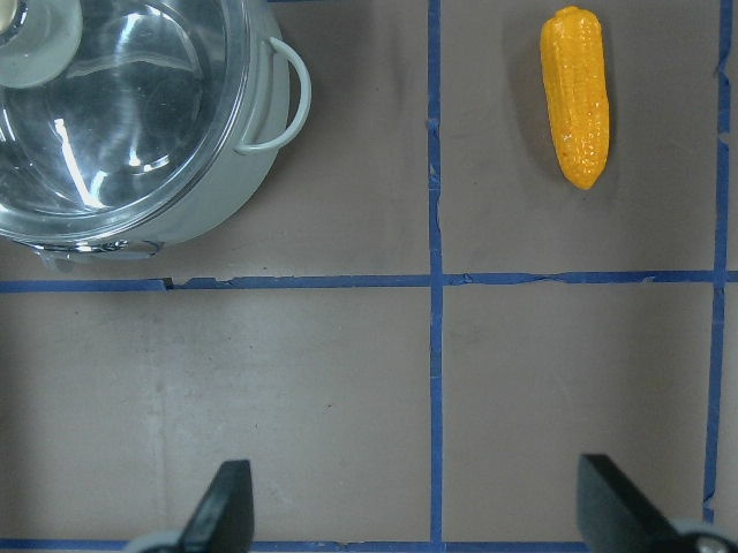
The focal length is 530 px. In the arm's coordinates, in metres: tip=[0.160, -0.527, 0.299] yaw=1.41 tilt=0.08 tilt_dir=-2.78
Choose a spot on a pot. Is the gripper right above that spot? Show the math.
Pot: pixel (144, 127)
Where the gripper would land: (402, 336)
Gap right in the image ≈ -0.189 m
Gap up in the image ≈ 0.168 m
Image right, in the arm's axes = (cos(yaw), sin(yaw)) = (cos(1.41), sin(1.41)) = (0.160, 0.987)
Image up, in the arm's axes = (-sin(yaw), cos(yaw)) = (-0.987, 0.160)
Move = gap right × image right + gap up × image up = -0.189 × (0.160, 0.987) + 0.168 × (-0.987, 0.160) = (-0.196, -0.160) m
New position = tip + move = (0.160, -0.527) + (-0.196, -0.160) = (-0.036, -0.687) m
Distance to move = √((-0.196)² + (-0.160)²) = 0.253 m
Lined up (within 0.02 m)? 0.253 ≥ 0.02, so no
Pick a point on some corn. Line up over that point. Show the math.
Corn: pixel (572, 57)
Where the gripper would land: (402, 336)
Gap right in the image ≈ 0.132 m
Gap up in the image ≈ 0.217 m
Image right, in the arm's axes = (cos(yaw), sin(yaw)) = (cos(1.41), sin(1.41)) = (0.160, 0.987)
Image up, in the arm's axes = (-sin(yaw), cos(yaw)) = (-0.987, 0.160)
Move = gap right × image right + gap up × image up = 0.132 × (0.160, 0.987) + 0.217 × (-0.987, 0.160) = (-0.193, 0.165) m
New position = tip + move = (0.160, -0.527) + (-0.193, 0.165) = (-0.033, -0.362) m
Distance to move = √((-0.193)² + 0.165²) = 0.254 m
Already lined up (within 0.02 m)? 0.254 ≥ 0.02, so no
